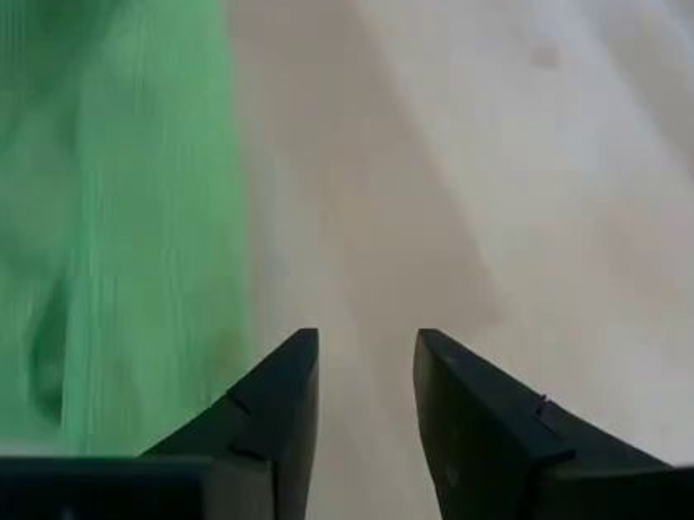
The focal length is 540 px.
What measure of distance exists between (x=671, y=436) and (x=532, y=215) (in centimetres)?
7.5

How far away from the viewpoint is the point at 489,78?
0.191 metres

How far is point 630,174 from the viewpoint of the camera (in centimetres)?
18.8

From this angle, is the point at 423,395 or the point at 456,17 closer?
the point at 423,395

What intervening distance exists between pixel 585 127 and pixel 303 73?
3.96 inches

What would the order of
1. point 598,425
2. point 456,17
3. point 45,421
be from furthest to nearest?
point 456,17
point 598,425
point 45,421

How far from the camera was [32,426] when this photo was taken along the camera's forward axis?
0.413 ft

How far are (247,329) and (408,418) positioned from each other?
1.94 inches

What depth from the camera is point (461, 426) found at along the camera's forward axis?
8.1 centimetres

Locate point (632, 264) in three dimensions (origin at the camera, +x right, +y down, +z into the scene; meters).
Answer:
(0.091, 0.002, 0.175)

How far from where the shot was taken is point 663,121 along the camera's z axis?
19.9 centimetres

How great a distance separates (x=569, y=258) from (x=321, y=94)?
0.310ft

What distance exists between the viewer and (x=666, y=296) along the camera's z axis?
0.173 m

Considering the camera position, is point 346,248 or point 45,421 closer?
point 45,421

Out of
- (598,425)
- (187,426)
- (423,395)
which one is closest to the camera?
(187,426)

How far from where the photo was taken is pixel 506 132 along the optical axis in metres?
0.184

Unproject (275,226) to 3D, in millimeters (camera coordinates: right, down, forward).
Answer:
(-21, -10, 155)

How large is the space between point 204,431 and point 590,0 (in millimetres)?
225

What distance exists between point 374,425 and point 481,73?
0.127 m

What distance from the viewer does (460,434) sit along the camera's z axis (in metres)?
0.081

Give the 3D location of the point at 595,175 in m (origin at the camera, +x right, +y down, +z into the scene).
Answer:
(0.084, -0.028, 0.185)

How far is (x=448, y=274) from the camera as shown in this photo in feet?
0.526
